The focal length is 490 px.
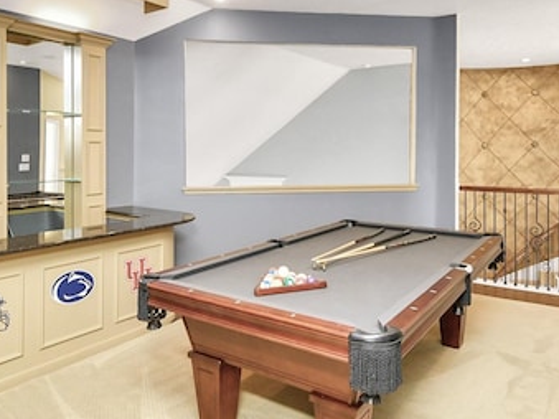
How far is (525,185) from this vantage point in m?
7.51

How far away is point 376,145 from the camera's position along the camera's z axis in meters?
7.41

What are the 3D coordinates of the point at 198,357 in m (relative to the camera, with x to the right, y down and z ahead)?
(-0.37, 0.66, 2.27)

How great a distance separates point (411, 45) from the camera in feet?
15.5

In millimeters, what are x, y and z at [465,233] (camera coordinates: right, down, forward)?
(1322, 156, 3522)

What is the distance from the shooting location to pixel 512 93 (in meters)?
7.47

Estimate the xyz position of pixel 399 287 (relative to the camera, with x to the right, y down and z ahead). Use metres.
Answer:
(0.53, 0.34, 2.22)

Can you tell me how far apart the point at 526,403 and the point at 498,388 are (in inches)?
7.2

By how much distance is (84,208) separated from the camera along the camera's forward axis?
3843 mm

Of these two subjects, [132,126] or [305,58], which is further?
[305,58]

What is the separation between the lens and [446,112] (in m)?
4.82

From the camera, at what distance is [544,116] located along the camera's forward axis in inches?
287

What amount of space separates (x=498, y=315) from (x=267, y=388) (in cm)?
216

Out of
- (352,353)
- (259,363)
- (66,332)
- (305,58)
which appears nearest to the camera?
(352,353)

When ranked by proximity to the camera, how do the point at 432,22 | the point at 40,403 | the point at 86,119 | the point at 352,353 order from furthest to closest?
the point at 432,22 → the point at 86,119 → the point at 40,403 → the point at 352,353

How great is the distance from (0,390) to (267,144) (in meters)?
5.28

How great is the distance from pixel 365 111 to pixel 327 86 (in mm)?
697

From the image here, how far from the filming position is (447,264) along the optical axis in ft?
8.66

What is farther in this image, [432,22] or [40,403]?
[432,22]

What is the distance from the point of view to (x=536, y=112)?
733 centimetres

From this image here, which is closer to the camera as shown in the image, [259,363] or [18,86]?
[259,363]

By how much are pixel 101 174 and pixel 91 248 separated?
87cm

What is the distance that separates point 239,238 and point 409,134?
6.54ft
